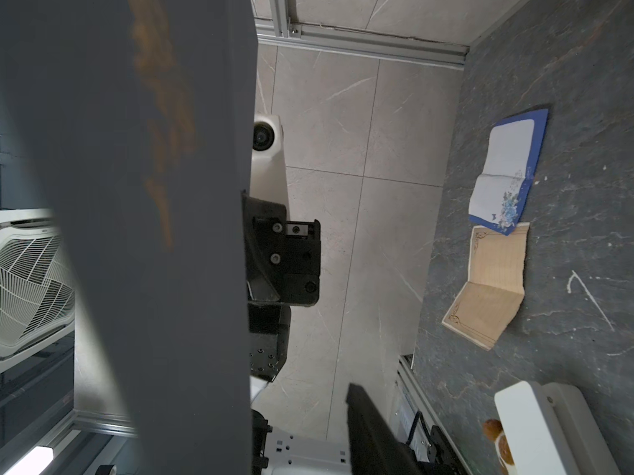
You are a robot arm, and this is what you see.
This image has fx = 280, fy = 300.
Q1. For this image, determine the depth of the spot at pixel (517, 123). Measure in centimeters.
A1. Depth: 44.9 centimeters.

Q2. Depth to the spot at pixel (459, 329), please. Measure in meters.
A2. The depth is 0.480 meters.

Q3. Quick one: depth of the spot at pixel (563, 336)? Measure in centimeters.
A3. 34.8 centimeters from the camera.

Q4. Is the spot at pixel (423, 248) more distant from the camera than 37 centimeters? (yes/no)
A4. yes

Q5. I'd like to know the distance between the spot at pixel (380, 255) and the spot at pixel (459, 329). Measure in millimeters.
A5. They're about 299 millimeters apart.

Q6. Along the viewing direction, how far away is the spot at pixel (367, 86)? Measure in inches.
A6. Maybe 27.3 inches.

